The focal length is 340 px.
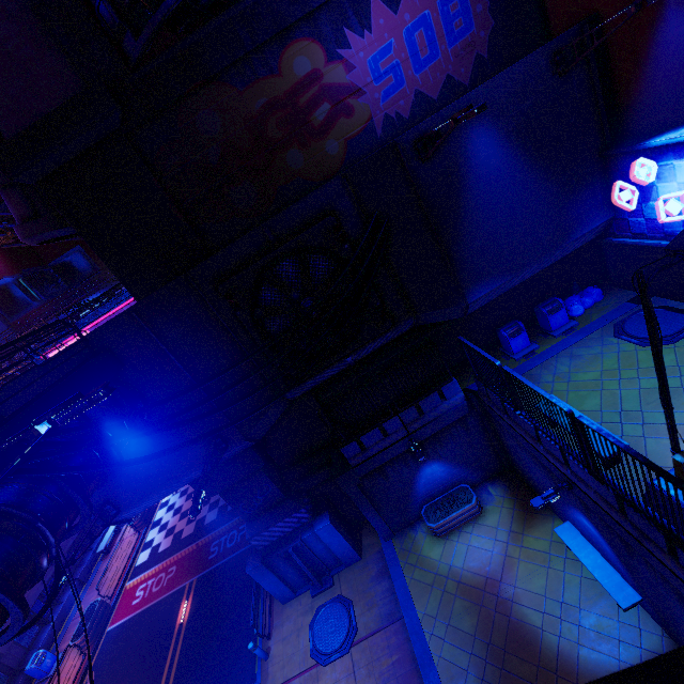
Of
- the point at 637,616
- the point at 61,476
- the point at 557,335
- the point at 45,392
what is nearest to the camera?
the point at 61,476

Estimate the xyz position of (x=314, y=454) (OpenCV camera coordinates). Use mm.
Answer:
(-1188, 4917, 14914)

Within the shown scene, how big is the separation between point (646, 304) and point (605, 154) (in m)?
7.91

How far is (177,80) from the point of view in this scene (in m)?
9.86

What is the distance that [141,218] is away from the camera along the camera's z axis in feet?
35.7

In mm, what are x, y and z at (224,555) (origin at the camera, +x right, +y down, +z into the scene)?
(-6635, 12089, 19391)

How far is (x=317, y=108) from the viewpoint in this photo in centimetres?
1080

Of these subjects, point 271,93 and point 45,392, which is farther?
point 271,93

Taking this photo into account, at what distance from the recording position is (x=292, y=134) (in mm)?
10914

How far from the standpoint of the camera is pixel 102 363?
9227 mm

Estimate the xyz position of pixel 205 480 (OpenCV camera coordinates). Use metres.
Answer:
(-3.74, 3.79, 9.38)

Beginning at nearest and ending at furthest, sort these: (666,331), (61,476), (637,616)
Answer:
(61,476)
(637,616)
(666,331)

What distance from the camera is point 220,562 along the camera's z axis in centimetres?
1908

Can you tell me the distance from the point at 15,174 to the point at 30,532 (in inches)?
385

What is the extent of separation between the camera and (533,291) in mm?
14273

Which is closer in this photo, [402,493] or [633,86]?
[633,86]

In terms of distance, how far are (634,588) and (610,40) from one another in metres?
14.6

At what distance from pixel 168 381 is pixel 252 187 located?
266 inches

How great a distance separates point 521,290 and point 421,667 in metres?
13.7

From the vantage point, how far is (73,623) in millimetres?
21000

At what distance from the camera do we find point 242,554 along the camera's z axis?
18781 millimetres

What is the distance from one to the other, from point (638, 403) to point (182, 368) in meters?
13.1

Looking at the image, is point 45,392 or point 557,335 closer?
point 45,392
